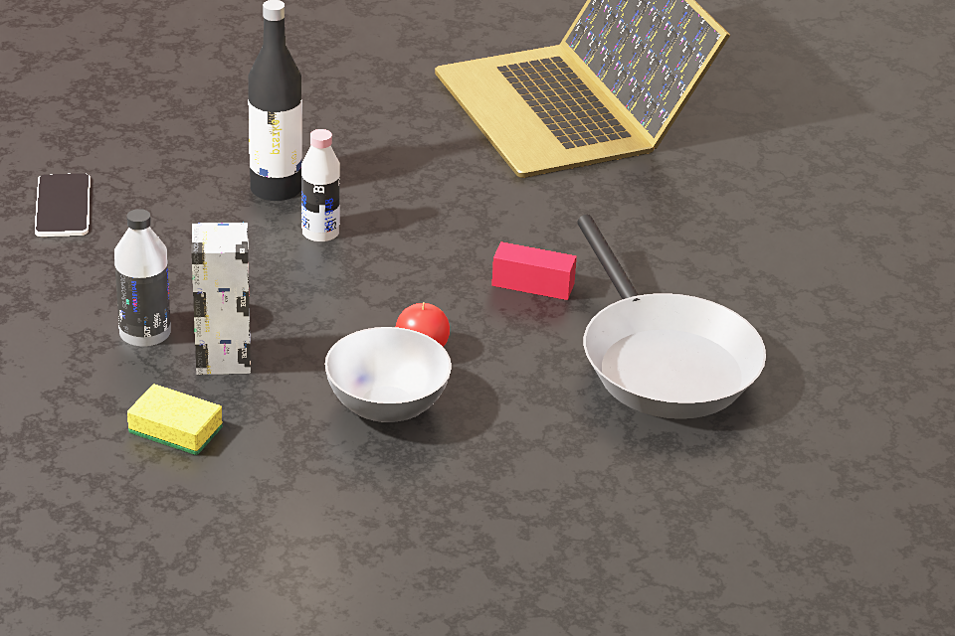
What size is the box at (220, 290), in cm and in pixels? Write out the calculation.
Physical size ≈ 20.4 cm
Edges: (219, 223), (222, 373)
Size in pixels = √((222 - 219)² + (373 - 223)²) = 150 px
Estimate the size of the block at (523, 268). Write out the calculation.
Physical size ≈ 11.5 cm
Edges: (493, 263), (574, 278)
Size in pixels = √((574 - 493)² + (278 - 263)²) = 82 px
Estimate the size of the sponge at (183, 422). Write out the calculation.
Physical size ≈ 10.9 cm
Edges: (133, 405), (216, 433)
Size in pixels = √((216 - 133)² + (433 - 405)²) = 88 px
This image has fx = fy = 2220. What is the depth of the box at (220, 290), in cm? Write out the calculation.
Depth = focal length · physical size / size in pixels = 2220 · 20.4 / 150 = 301.9 cm
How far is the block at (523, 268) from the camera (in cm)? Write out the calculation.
Depth = focal length · physical size / size in pixels = 2220 · 11.5 / 82 = 311.3 cm
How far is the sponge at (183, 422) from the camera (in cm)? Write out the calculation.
Depth = focal length · physical size / size in pixels = 2220 · 10.9 / 88 = 275.0 cm
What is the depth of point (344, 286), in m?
3.067
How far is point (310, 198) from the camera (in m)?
3.115
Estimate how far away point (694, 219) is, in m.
3.243
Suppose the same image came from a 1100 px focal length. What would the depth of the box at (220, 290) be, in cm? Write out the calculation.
Depth = focal length · physical size / size in pixels = 1100 · 20.4 / 150 = 149.6 cm
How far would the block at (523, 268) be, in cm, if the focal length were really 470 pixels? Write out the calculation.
Depth = focal length · physical size / size in pixels = 470 · 11.5 / 82 = 65.9 cm
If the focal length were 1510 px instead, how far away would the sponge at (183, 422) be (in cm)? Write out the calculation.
Depth = focal length · physical size / size in pixels = 1510 · 10.9 / 88 = 187.0 cm
